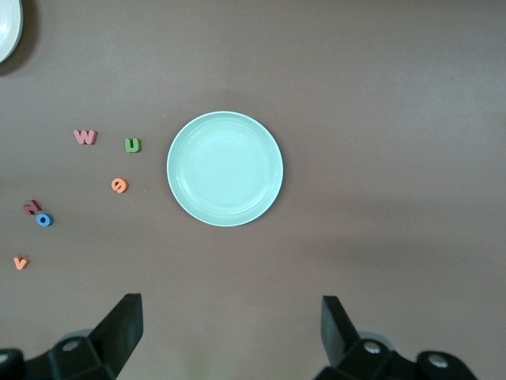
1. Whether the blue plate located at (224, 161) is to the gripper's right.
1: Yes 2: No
2
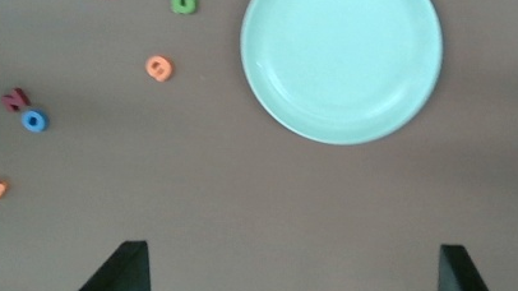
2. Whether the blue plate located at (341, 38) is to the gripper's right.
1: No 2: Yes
2
